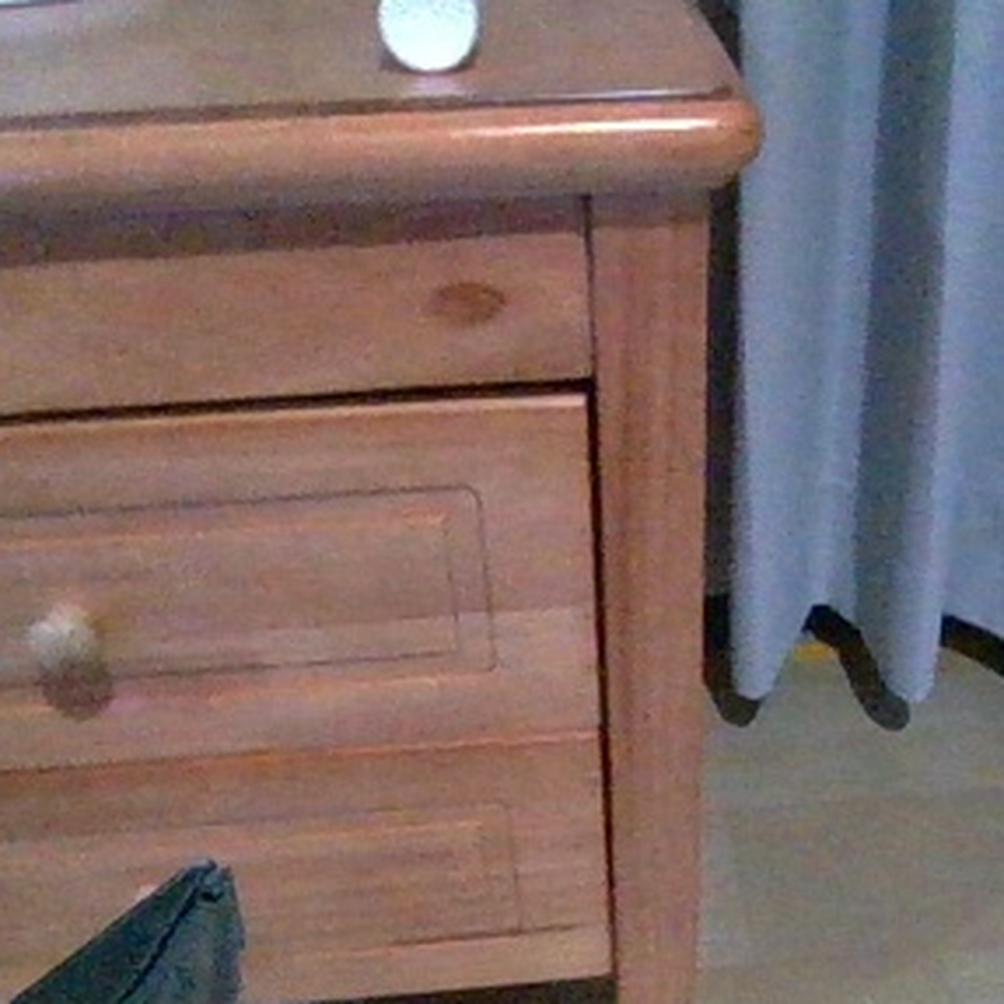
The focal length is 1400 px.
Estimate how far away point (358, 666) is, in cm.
53.6
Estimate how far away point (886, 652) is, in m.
0.944
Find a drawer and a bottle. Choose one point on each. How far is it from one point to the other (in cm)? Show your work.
Drawer: at (71, 606), depth ≈ 50.6 cm
Bottle: at (428, 12), depth ≈ 43.2 cm
Gap across the image ≈ 23.5 cm
Depth gap = 50.6 − 43.2 = 7.4 cm
Distance = √(gap across the image² + depth gap²) = √(23.5² + 7.4²) = 24.6 cm
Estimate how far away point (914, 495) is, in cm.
86.6
